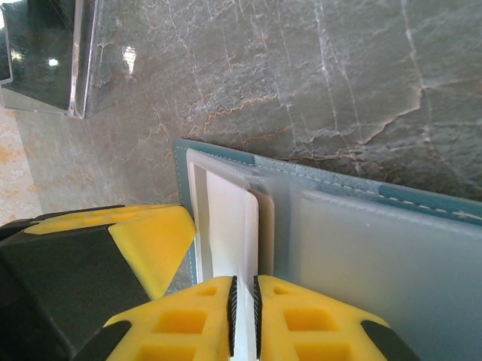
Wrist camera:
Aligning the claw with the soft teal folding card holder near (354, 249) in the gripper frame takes 27 millimetres to the right and 25 millimetres up.
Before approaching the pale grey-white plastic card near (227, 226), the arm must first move 7 millimetres to the left and 6 millimetres up.
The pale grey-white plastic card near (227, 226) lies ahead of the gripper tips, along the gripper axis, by 26 millimetres.
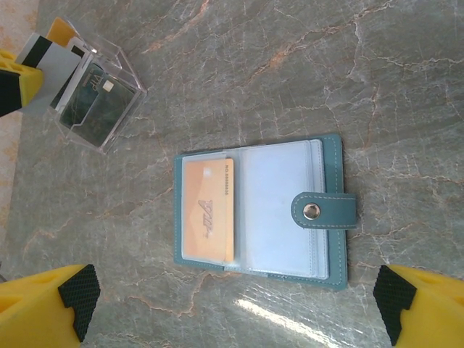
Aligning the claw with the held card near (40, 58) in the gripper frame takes 200 millimetres to the left and 51 millimetres up.
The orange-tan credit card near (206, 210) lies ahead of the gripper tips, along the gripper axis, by 139 millimetres.
